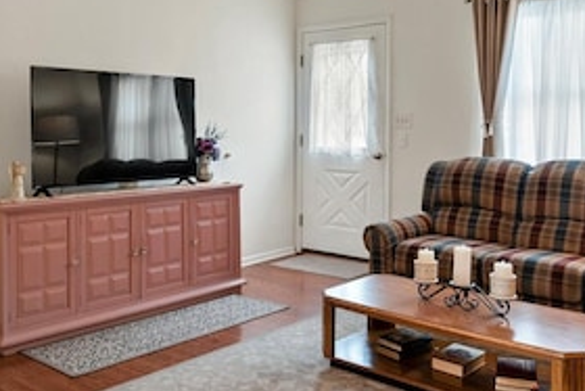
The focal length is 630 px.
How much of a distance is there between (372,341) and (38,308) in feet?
5.96

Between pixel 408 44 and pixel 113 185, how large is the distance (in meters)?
2.62

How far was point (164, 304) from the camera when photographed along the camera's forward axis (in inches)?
162

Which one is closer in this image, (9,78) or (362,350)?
(362,350)

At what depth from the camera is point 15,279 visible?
3404 mm

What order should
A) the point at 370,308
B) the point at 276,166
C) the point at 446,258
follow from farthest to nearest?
the point at 276,166 → the point at 446,258 → the point at 370,308

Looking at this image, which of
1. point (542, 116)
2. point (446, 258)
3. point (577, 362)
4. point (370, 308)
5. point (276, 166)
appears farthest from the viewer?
point (276, 166)

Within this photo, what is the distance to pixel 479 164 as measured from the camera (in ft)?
14.2

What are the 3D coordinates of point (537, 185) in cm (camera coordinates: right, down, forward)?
(157, -7, 402)

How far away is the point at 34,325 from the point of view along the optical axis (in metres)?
3.50

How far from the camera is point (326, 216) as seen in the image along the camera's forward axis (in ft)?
19.2

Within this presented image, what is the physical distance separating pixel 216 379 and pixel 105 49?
8.05 feet

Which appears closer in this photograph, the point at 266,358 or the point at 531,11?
the point at 266,358

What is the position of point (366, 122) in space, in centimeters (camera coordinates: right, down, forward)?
(65, -65, 549)

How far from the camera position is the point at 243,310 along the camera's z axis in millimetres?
4131

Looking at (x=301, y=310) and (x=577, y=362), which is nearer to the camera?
(x=577, y=362)

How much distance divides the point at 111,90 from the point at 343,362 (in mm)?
2218

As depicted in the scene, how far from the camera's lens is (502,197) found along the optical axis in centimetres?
413

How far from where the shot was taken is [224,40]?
204 inches

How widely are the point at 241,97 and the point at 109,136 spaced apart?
5.30 feet

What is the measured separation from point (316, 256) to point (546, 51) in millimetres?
2665

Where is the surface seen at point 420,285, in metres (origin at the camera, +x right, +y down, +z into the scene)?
(0.61, 0.42, 3.02)

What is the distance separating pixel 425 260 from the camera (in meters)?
2.98
